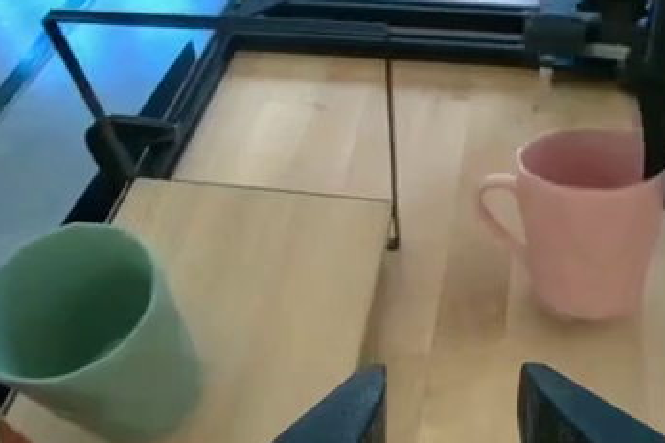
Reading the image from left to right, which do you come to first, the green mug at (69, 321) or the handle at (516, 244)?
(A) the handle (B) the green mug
B
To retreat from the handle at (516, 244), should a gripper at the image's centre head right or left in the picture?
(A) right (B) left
B
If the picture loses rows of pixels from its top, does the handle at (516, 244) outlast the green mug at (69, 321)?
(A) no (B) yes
A
